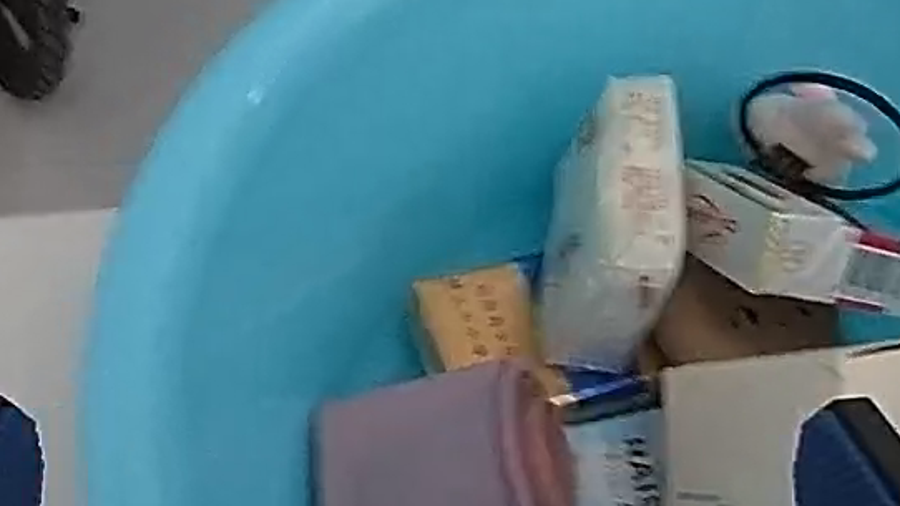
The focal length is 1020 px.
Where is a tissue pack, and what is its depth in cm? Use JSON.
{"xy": [611, 229], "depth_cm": 26.3}
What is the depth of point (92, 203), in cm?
119.8
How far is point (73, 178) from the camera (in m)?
1.220
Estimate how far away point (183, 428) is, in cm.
19.4
